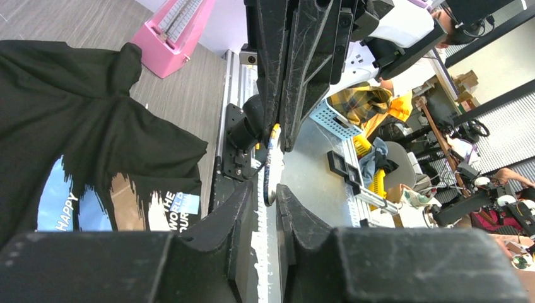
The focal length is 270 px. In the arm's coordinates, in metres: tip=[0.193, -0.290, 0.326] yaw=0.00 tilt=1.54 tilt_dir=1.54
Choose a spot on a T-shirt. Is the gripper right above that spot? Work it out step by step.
T-shirt: pixel (99, 170)
Spot straight below the gripper: (112, 283)
Gap right in the image ≈ -0.064 m
Gap up in the image ≈ 0.132 m
Image right, in the arm's axes = (cos(yaw), sin(yaw)) = (cos(0.00), sin(0.00)) = (1.000, 0.000)
Image up, in the arm's axes = (-sin(yaw), cos(yaw)) = (0.000, 1.000)
Move = gap right · image right + gap up · image up = -0.064 · (1.000, 0.000) + 0.132 · (0.000, 1.000) = (-0.064, 0.132) m
New position = tip + move = (0.193, -0.290) + (-0.064, 0.132) = (0.129, -0.158) m
Distance to move = √((-0.064)² + 0.132²) = 0.147 m
Lined up (within 0.02 m)? 0.147 ≥ 0.02, so no
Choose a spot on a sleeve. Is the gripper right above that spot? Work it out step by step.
Sleeve: pixel (47, 66)
Spot straight below the gripper: (112, 283)
Gap right in the image ≈ -0.179 m
Gap up in the image ≈ 0.262 m
Image right, in the arm's axes = (cos(yaw), sin(yaw)) = (cos(0.00), sin(0.00)) = (1.000, 0.000)
Image up, in the arm's axes = (-sin(yaw), cos(yaw)) = (0.000, 1.000)
Move = gap right · image right + gap up · image up = -0.179 · (1.000, 0.000) + 0.262 · (0.000, 1.000) = (-0.179, 0.262) m
New position = tip + move = (0.193, -0.290) + (-0.179, 0.262) = (0.014, -0.028) m
Distance to move = √((-0.179)² + 0.262²) = 0.317 m
Lined up (within 0.02 m)? 0.317 ≥ 0.02, so no
